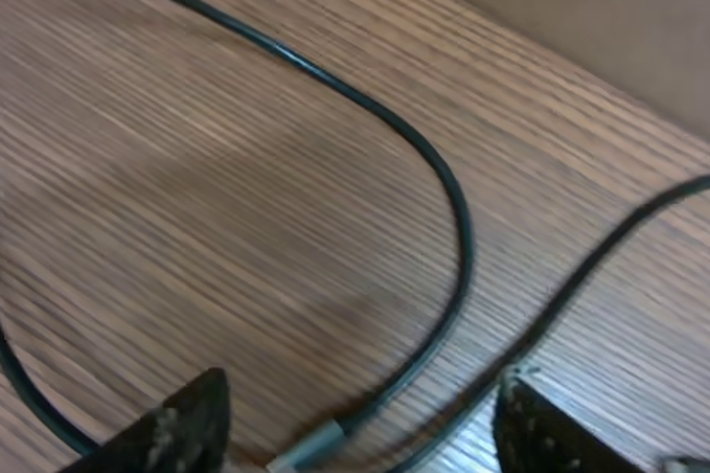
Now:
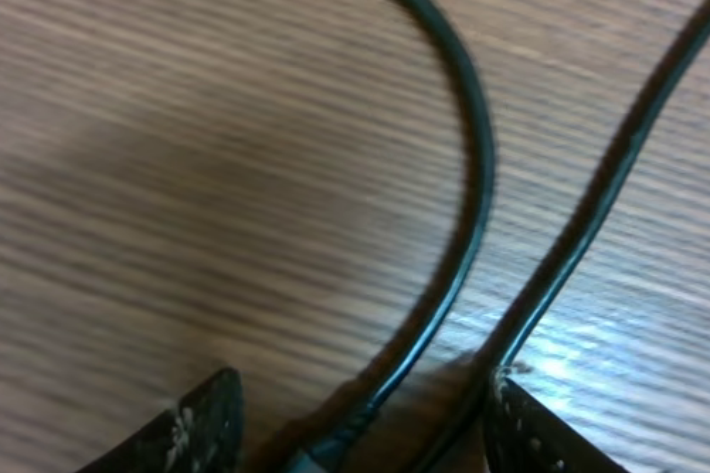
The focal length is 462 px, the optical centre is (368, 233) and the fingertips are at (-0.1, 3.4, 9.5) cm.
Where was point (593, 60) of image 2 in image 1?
[539, 232]
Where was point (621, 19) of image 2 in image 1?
[563, 211]
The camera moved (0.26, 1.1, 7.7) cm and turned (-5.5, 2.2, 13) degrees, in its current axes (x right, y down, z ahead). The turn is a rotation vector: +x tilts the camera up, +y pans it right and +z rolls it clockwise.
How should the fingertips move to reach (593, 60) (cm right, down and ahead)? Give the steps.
Same point in image 1: (539, 232)
Lens distortion: small
Corrected for the turn = (539, 232) rotated by (5.5, -2.2, -13) degrees = (511, 152)
Disparity in y = 152 - 60 = 92 px
Pixels from centre = 152 - 233 = -81 px
Depth = (focal length × move down - pixels from centre × move ahead) / disparity = (462 × 1.1 - (-81) × 7.7) / 92 = (508.2 - (-623.7)) / 92 = 1131.9 / 92 = 12.3 cm
Right of the camera = (x - centre x) × depth / focal length = (593 - 368) × 12.3 / 462 = 6.0 cm
Down from the camera = (y - centre y) × depth / focal length = (60 - 233) × 12.3 / 462 = -4.6 cm
From the fingertips = (right, down, depth) - fingertips = (6.0, -4.6, 12.3) - (-0.1, 3.4, 9.5) = (6.1, -8.0, 2.8) cm
Would closing now pinch that exact spot? no
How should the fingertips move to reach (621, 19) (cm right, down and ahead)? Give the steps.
Same point in image 1: (563, 211)
Lens distortion: small
Corrected for the turn = (563, 211) rotated by (5.5, -2.2, -13) degrees = (530, 126)
Disparity in y = 126 - 19 = 107 px
Pixels from centre = 126 - 233 = -107 px
Depth = (focal length × move down - pixels from centre × move ahead) / disparity = (462 × 1.1 - (-107) × 7.7) / 107 = (508.2 - (-823.9)) / 107 = 1332.1 / 107 = 12.4 cm
Right of the camera = (x - centre x) × depth / focal length = (621 - 368) × 12.4 / 462 = 6.8 cm
Down from the camera = (y - centre y) × depth / focal length = (19 - 233) × 12.4 / 462 = -5.7 cm
From the fingertips = (right, down, depth) - fingertips = (6.8, -5.7, 12.4) - (-0.1, 3.4, 9.5) = (6.9, -9.1, 2.9) cm
Would closing now pinch that exact spot? no
